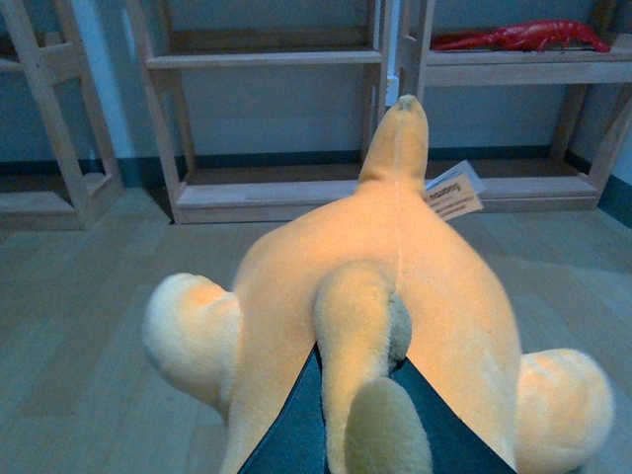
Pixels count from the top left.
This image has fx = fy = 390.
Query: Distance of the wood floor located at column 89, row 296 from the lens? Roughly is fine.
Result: roughly 37 in
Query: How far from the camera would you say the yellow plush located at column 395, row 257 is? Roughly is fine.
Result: roughly 6 in
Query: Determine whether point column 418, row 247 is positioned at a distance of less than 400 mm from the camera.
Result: yes
